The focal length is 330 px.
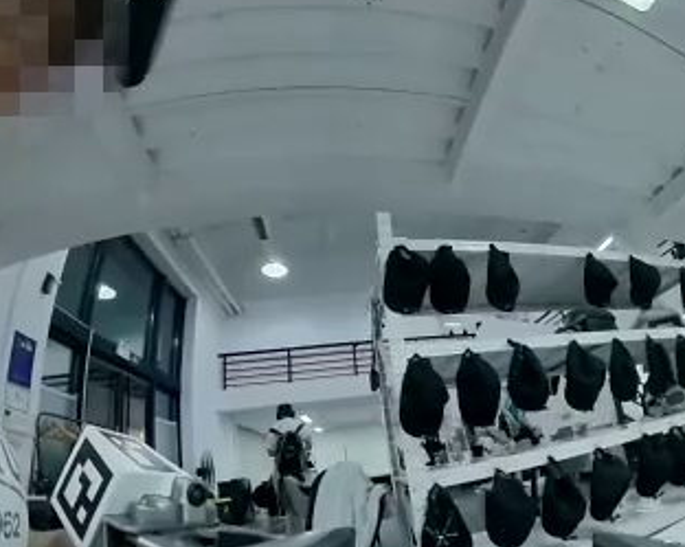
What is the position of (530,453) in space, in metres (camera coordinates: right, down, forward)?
(0.566, 0.557, 0.818)

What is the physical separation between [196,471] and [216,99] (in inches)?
221.54

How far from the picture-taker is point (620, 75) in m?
1.439

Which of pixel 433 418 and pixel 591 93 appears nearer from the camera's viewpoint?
pixel 433 418

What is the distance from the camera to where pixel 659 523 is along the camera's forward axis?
1.963 ft

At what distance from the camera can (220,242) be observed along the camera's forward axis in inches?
226.37

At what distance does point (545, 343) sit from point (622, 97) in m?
1.753

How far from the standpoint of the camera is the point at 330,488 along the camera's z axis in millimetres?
1307

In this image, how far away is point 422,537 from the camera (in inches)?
27.19

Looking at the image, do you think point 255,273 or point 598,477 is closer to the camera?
point 598,477

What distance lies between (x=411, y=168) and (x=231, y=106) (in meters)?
1.113

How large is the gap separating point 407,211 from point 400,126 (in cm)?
58.5

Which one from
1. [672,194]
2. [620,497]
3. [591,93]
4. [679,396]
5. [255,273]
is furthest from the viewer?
[255,273]

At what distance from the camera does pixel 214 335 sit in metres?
6.885

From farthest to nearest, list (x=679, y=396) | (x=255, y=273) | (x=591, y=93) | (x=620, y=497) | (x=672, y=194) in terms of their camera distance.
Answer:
(x=255, y=273)
(x=672, y=194)
(x=591, y=93)
(x=679, y=396)
(x=620, y=497)

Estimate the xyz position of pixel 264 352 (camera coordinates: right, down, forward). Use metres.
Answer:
(-1.610, 1.520, 6.894)

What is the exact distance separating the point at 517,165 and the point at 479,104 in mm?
762

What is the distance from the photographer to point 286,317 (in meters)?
7.187

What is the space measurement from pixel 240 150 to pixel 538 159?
191.4 centimetres

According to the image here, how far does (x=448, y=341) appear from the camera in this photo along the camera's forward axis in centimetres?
103.9

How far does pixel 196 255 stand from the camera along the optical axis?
19.401ft

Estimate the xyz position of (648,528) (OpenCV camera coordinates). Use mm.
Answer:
(1047, 886, 602)

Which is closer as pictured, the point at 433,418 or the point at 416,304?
the point at 433,418
